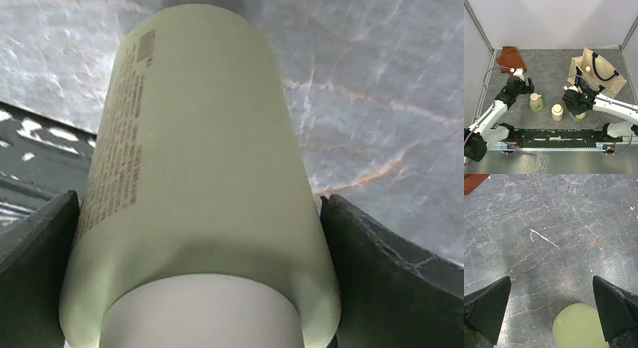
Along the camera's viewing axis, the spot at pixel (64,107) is 0.259 metres out.
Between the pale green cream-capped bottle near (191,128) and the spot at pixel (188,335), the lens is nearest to the spot at pixel (188,335).
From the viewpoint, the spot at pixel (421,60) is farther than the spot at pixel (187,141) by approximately 0.145 metres.
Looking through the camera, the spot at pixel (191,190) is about 0.115 metres away.
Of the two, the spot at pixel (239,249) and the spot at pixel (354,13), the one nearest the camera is the spot at pixel (239,249).
